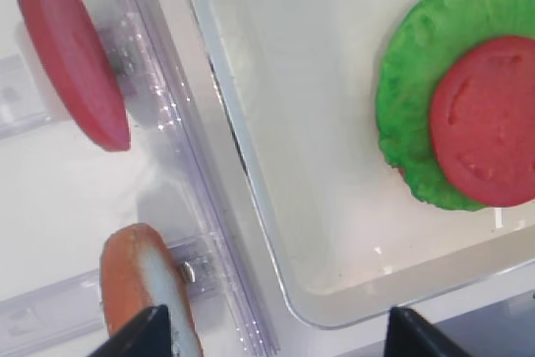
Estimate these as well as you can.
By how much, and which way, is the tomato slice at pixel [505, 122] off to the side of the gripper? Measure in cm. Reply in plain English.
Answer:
Compared with the fingertips, the tomato slice at pixel [505, 122] sits off to the side by 11.3 cm to the right.
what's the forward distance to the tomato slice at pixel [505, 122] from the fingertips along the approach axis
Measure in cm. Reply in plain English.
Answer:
Looking down the gripper's axis, the fingertips are behind the tomato slice at pixel [505, 122] by 13.5 cm.
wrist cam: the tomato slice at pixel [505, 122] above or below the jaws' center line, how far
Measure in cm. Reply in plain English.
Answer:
In the wrist camera image, the vertical offset of the tomato slice at pixel [505, 122] from the gripper's pointing line is 2.5 cm up.
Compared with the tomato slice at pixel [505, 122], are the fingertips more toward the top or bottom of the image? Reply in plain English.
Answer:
The fingertips are closer to the bottom edge than the tomato slice at pixel [505, 122].
